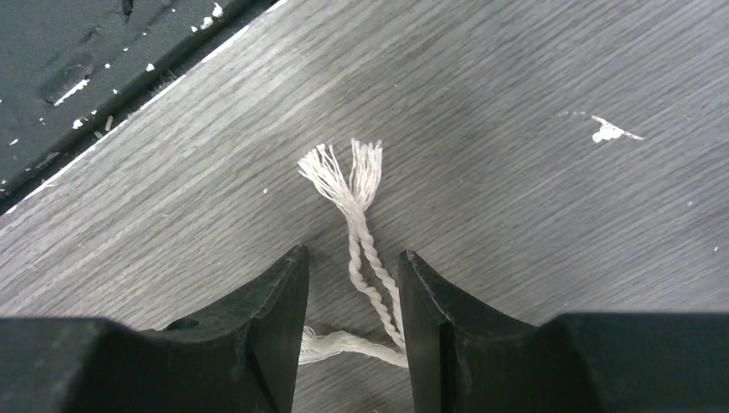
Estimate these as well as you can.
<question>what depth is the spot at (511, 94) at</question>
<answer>0.129 m.</answer>
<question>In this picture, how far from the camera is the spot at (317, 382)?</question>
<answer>0.180 m.</answer>
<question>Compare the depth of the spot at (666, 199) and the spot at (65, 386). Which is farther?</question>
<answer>The spot at (666, 199).</answer>
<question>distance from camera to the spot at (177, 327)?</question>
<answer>0.072 m.</answer>
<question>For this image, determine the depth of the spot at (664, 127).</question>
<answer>0.138 m.</answer>
